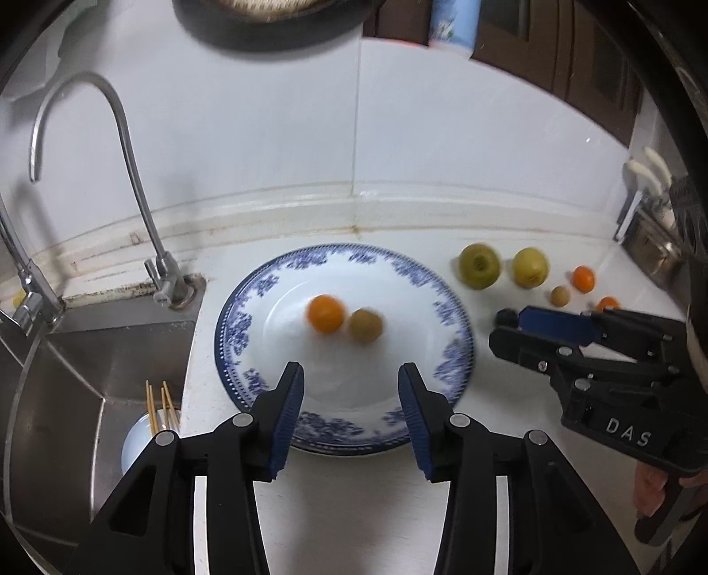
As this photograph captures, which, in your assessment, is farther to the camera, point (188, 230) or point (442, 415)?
point (188, 230)

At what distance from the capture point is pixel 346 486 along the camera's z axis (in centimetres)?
14.1

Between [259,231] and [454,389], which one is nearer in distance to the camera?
[454,389]

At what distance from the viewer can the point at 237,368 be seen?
7.30 inches

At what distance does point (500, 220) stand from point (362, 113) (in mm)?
266

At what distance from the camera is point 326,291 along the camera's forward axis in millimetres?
257

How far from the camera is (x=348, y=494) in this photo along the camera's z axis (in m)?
0.137

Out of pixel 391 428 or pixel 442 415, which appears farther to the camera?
pixel 391 428

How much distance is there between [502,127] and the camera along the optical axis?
0.887ft

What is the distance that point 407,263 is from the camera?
0.280 m

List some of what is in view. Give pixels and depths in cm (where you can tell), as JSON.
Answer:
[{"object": "blue-and-white plate", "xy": [447, 309], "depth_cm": 23.7}, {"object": "tan round fruit", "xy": [365, 326], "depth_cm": 20.4}, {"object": "knife rack", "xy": [650, 211]}, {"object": "steel sink", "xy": [89, 376]}]

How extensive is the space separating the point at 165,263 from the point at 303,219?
171 millimetres

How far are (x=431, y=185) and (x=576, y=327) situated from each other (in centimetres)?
27.1

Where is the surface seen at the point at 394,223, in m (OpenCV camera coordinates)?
(0.059, -0.102, 0.347)

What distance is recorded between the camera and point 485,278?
25.3 cm

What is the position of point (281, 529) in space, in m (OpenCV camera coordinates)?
(-0.042, 0.139, 0.117)

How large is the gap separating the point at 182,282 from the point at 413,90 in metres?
0.336

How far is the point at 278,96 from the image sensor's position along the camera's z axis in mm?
217
